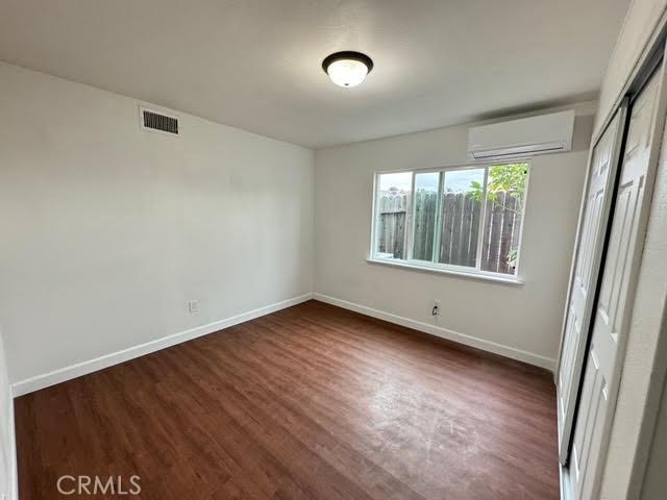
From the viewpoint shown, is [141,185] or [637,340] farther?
[141,185]

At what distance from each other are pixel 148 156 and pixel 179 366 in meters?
2.01

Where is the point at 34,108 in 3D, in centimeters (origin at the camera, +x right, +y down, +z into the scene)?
(-221, -104, 199)

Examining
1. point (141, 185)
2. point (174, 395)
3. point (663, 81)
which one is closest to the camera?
point (663, 81)

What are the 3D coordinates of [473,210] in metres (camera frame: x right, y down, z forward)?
(1.55, -0.43, 2.99)

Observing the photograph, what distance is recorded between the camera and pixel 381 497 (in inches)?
55.3

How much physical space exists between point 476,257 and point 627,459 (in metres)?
2.53

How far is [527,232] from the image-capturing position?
8.52 ft

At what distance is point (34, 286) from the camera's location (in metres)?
2.09

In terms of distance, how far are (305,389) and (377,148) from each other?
2.97m

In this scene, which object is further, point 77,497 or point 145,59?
point 145,59

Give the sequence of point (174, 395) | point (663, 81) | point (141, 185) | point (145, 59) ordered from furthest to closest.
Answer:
point (141, 185)
point (174, 395)
point (145, 59)
point (663, 81)

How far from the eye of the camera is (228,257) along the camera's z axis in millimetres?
3355

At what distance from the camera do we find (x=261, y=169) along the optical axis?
11.7 feet

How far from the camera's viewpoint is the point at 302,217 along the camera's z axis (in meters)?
4.25

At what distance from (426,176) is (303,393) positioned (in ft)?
8.99

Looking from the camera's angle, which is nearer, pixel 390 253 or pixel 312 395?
pixel 312 395

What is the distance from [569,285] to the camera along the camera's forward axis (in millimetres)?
2273

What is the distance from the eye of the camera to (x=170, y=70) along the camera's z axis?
1.93m

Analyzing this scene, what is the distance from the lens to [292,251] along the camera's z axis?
13.7 feet

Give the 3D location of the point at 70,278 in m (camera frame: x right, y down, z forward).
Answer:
(-2.19, 0.24, 2.25)

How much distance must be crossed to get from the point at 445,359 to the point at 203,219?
9.88 ft

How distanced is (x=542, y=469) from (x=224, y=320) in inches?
125
